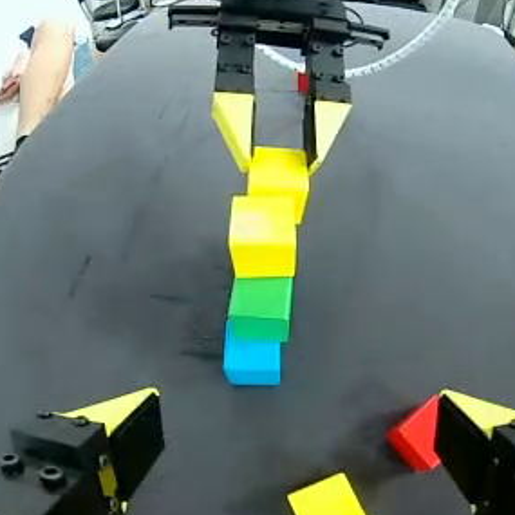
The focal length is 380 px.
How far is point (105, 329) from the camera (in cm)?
23.9
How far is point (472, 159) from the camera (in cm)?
34.6
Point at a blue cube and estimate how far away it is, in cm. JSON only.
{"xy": [250, 358], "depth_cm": 20.0}
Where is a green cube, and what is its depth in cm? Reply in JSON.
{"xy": [262, 299], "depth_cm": 19.0}
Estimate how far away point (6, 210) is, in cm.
30.2
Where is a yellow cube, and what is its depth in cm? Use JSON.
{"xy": [326, 506], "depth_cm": 15.9}
